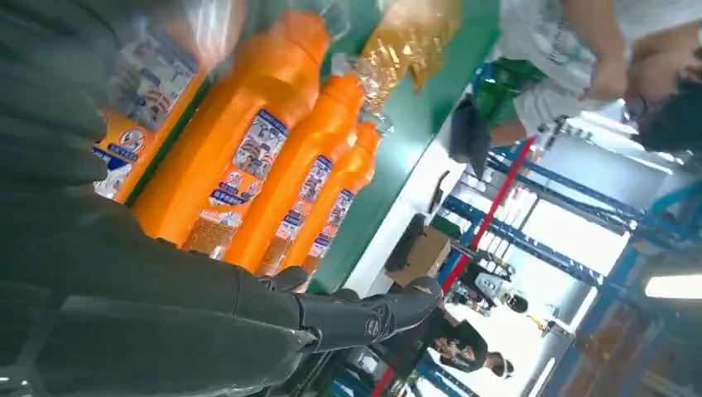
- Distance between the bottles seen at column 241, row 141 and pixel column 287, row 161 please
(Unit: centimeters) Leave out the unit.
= 8.9
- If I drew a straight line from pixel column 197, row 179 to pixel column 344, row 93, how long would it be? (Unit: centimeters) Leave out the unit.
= 19.5
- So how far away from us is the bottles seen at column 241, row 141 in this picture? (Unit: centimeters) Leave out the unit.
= 27.8
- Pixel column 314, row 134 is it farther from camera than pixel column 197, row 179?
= yes
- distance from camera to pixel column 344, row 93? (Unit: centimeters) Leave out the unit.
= 39.2
